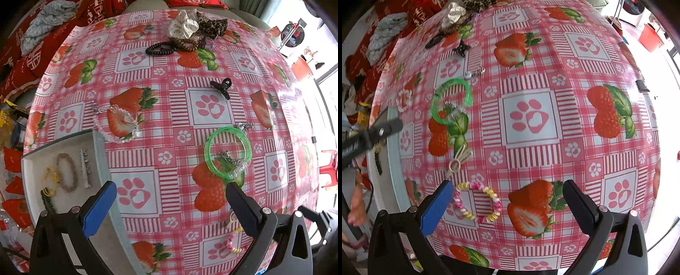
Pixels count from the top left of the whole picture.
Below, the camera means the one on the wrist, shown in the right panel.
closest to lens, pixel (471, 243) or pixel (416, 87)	Pixel (471, 243)
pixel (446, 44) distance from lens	21.5 cm
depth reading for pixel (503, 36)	18.0 cm
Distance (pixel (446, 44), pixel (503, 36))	14.6 cm
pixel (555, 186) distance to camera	14.8 cm
